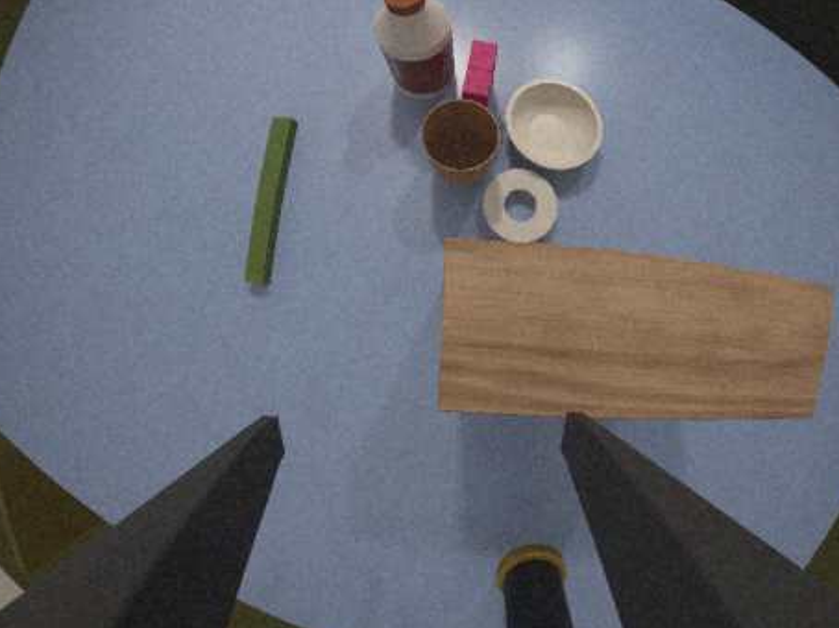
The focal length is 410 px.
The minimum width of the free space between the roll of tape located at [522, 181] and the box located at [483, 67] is 0.052 metres.
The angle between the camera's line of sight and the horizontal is 80 degrees.
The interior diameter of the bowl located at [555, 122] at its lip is 0.084 metres.
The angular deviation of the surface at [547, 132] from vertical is 90 degrees.
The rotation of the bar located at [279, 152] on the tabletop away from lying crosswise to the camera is 80 degrees.
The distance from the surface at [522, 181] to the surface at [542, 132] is 0.064 metres.
